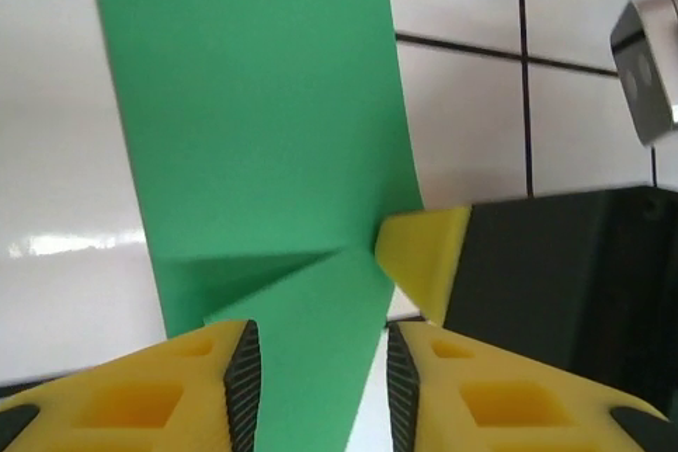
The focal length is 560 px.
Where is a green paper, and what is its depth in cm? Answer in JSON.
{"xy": [320, 316], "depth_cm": 17.4}
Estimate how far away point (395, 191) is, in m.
0.194
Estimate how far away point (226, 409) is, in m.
0.069
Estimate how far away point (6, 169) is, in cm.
13.2
